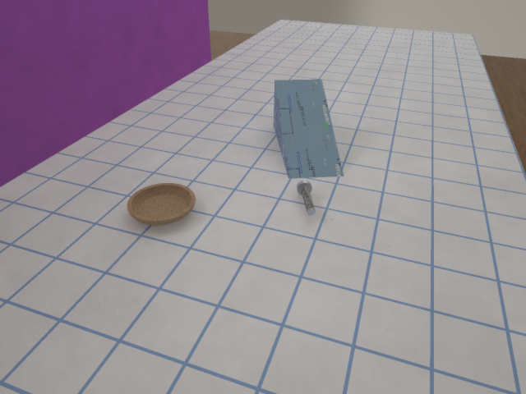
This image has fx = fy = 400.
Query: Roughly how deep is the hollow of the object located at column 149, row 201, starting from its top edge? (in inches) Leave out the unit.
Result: 0.3
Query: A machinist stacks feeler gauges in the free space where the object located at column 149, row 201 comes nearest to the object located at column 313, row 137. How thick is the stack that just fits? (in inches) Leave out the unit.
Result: 4.1
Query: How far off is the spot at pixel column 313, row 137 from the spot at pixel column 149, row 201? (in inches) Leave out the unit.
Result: 7.8
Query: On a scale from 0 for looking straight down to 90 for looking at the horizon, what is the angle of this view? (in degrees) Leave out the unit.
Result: 56
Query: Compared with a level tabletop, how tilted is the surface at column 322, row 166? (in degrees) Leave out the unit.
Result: 24
